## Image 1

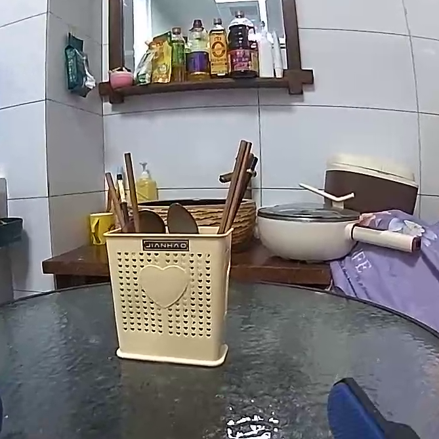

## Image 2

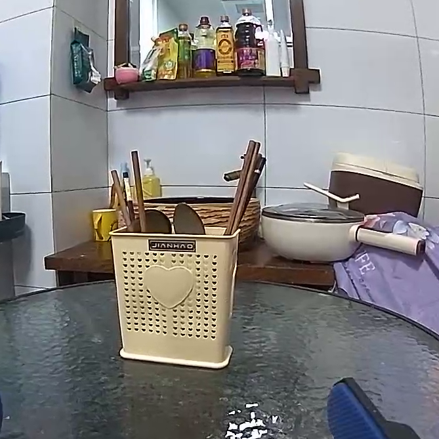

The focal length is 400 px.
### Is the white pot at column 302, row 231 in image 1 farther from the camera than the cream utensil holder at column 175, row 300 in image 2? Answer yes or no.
yes

